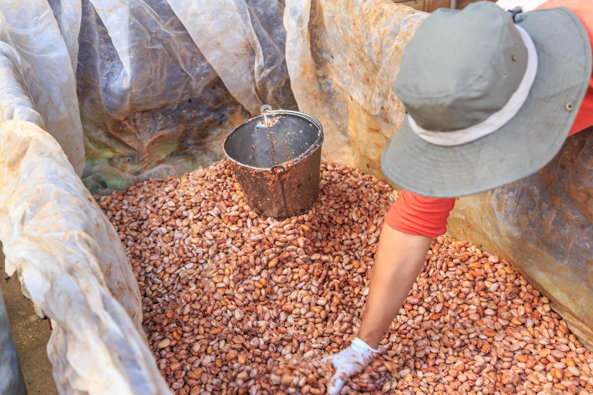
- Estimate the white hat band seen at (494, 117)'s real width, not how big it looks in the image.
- 2.5 centimeters
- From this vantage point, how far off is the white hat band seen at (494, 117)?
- 98.2 centimeters
